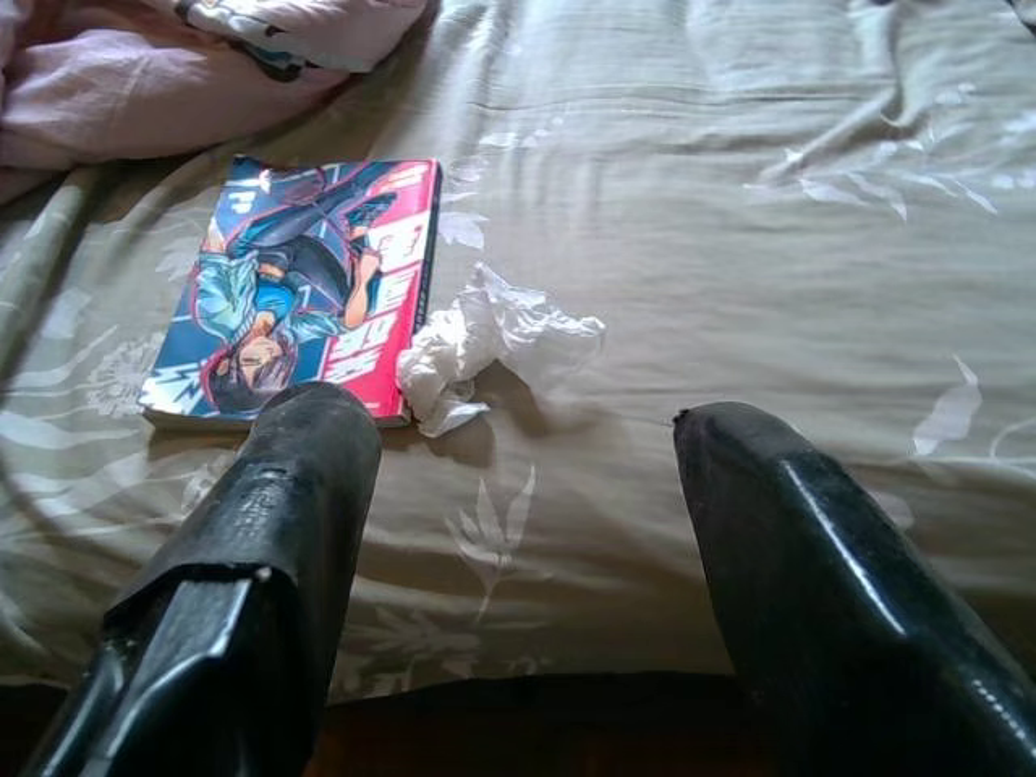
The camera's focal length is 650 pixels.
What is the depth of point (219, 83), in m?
0.45
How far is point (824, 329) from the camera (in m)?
0.38
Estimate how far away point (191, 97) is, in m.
0.45
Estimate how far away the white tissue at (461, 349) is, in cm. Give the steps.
Actual size ≈ 9.4 cm
Endpoints: (398, 378), (556, 306)
Size in the image = √((556 − 398)² + (378 − 306)²) = 174 px
Distance = focal length × actual size / size in the image = 650 × 9.4 / 174 = 35.1 cm
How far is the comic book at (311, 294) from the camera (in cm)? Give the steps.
Actual size ≈ 15.1 cm
Endpoints: (183, 292), (425, 296)
Size in the image = √((425 − 183)² + (296 − 292)²) = 242 px
Distance = focal length × actual size / size in the image = 650 × 15.1 / 242 = 40.6 cm
